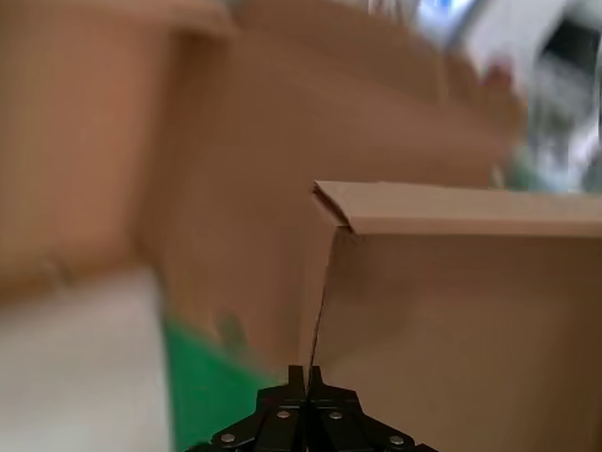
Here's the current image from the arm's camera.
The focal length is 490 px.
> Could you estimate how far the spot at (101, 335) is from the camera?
The camera is 373 mm from the spot at (101, 335).
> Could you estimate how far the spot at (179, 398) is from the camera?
The camera is 352 mm from the spot at (179, 398).
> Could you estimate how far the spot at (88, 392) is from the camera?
The camera is 333 mm from the spot at (88, 392).
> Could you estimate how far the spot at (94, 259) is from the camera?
The camera is 415 mm from the spot at (94, 259).
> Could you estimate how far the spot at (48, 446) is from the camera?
The camera is 295 mm from the spot at (48, 446).
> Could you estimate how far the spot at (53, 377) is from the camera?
The camera is 330 mm from the spot at (53, 377).
